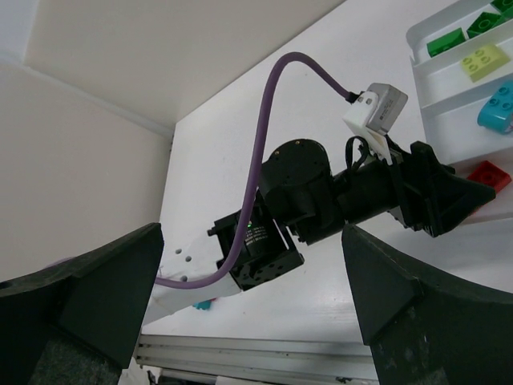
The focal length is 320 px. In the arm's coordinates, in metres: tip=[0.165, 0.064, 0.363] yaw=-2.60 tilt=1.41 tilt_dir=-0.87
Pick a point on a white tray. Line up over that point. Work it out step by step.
White tray: pixel (451, 100)
Going straight down, the gripper lands at: (465, 302)
Offset right in the image ~ 0.058 m (measured in the arm's xy plane; from this camera angle, the point appears left of the landing spot)
Offset up in the image ~ 0.261 m
Image right, in the arm's axes = (cos(yaw), sin(yaw)) = (cos(-2.60), sin(-2.60)) = (-0.857, -0.516)
Image up, in the arm's axes = (-sin(yaw), cos(yaw)) = (0.516, -0.857)
Move = offset right * image right + offset up * image up = 0.058 * (-0.857, -0.516) + 0.261 * (0.516, -0.857) = (0.085, -0.254) m
Target = tip + move = (0.165, 0.064) + (0.085, -0.254) = (0.250, -0.190) m
Distance to move = sqrt(0.085**2 + (-0.254)**2) = 0.268 m
Lined up before the move (within 0.02 m)? 0.268 >= 0.02, so no
